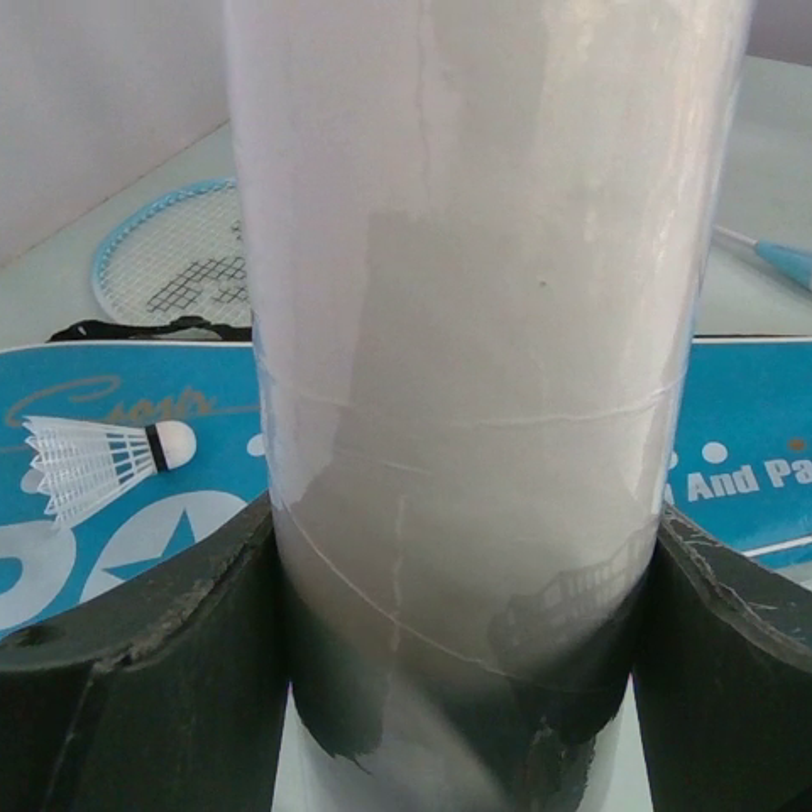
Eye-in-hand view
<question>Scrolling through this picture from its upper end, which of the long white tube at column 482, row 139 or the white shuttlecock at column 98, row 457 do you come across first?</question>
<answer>the long white tube</answer>
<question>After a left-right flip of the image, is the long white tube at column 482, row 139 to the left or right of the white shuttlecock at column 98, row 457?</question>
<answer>left</answer>
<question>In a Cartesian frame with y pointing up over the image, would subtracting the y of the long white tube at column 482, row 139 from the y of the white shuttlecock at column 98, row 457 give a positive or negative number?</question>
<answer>negative</answer>
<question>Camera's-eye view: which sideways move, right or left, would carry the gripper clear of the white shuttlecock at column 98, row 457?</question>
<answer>right</answer>
